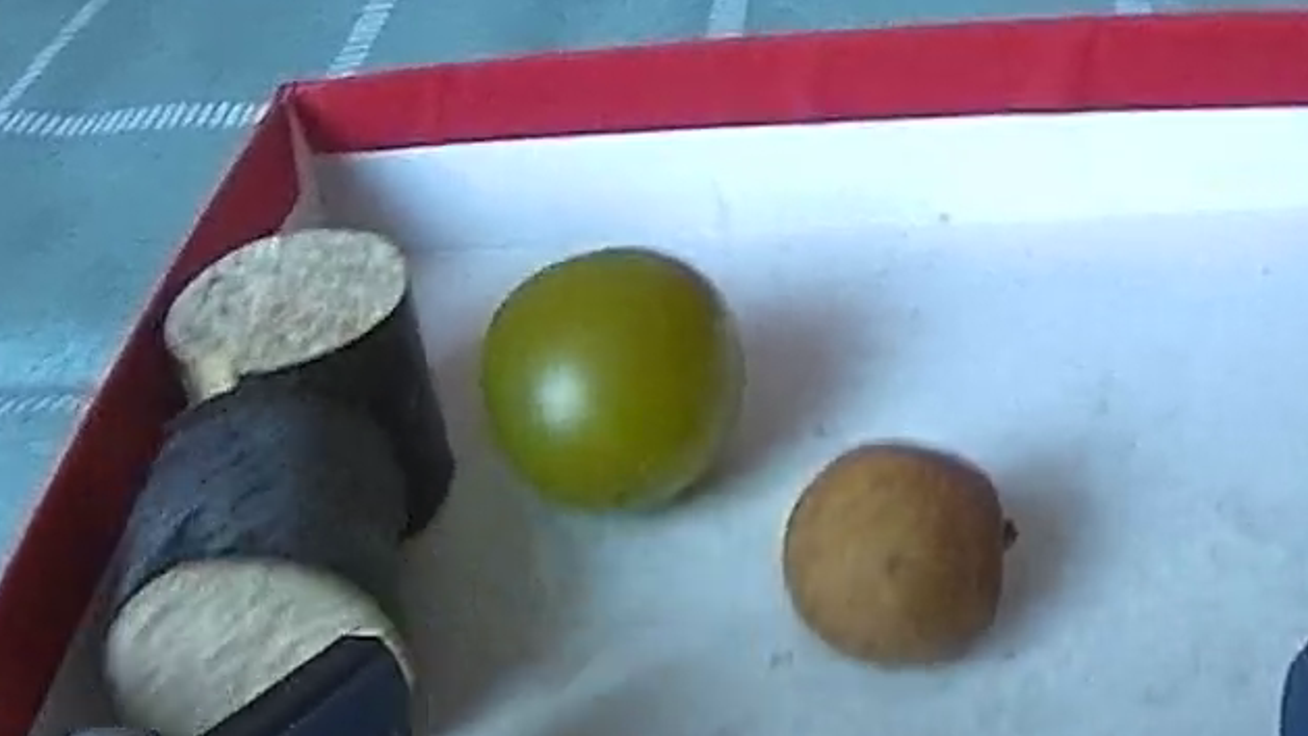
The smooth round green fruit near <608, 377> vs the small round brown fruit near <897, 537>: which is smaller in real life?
the small round brown fruit
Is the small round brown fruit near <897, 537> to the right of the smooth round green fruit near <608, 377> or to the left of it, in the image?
right
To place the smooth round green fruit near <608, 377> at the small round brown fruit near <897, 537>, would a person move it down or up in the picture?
down
